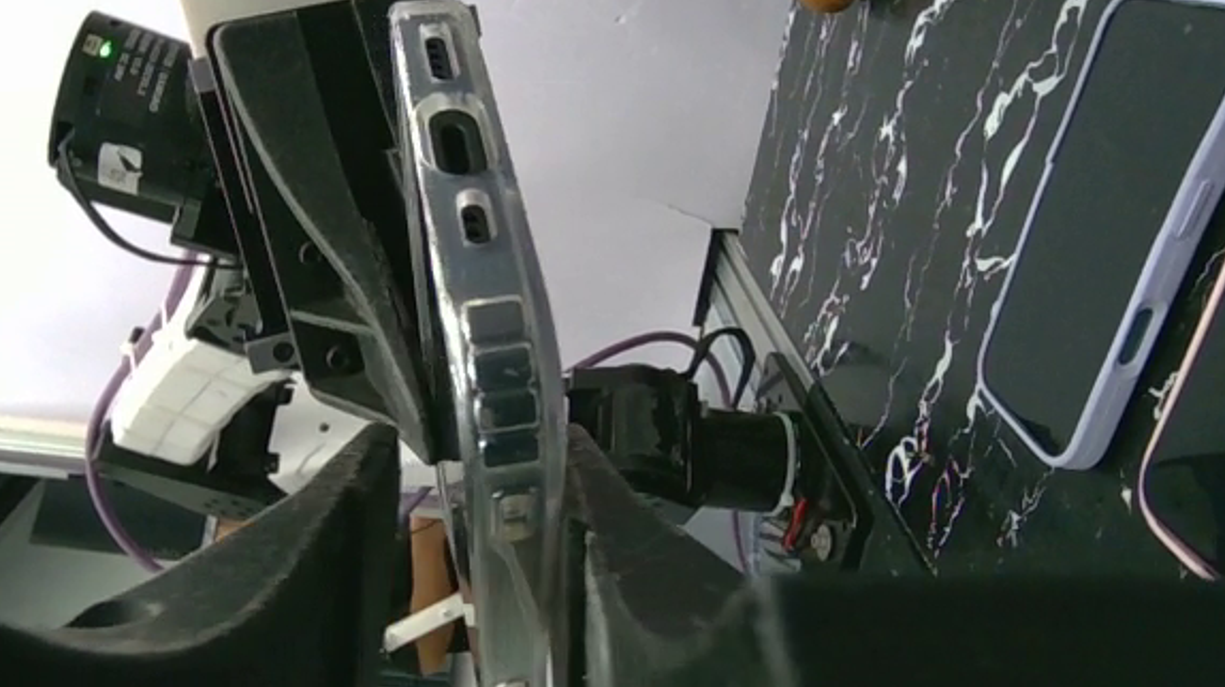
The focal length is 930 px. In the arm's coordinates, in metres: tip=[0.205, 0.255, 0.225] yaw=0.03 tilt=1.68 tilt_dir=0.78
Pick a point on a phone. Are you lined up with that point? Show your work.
Phone: at (1189, 56)
Spot straight below the gripper: right of the image
Offset right in the image ≈ 0.121 m (measured in the arm's xy plane; from this camera angle, the point appears left of the landing spot)
Offset up in the image ≈ 0.121 m
Image right, in the arm's axes = (cos(yaw), sin(yaw)) = (cos(0.03), sin(0.03)) = (1.000, 0.030)
Image up, in the arm's axes = (-sin(yaw), cos(yaw)) = (-0.030, 1.000)
Move = offset right × image right + offset up × image up = 0.121 × (1.000, 0.030) + 0.121 × (-0.030, 1.000) = (0.117, 0.125) m
New position = tip + move = (0.205, 0.255) + (0.117, 0.125) = (0.322, 0.380) m
Distance to move = √(0.117² + 0.125²) = 0.171 m
Lined up (within 0.02 m)? 0.171 ≥ 0.02, so no
